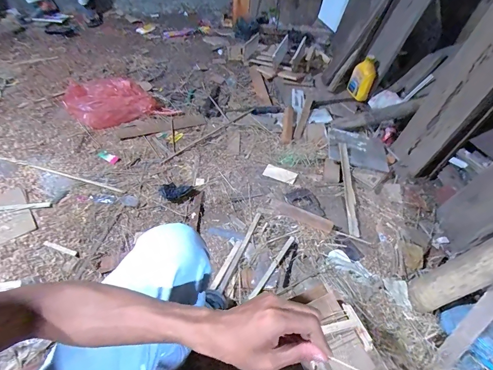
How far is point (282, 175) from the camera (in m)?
1.107
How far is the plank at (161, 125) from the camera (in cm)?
125.4
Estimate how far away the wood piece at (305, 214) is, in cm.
95.1
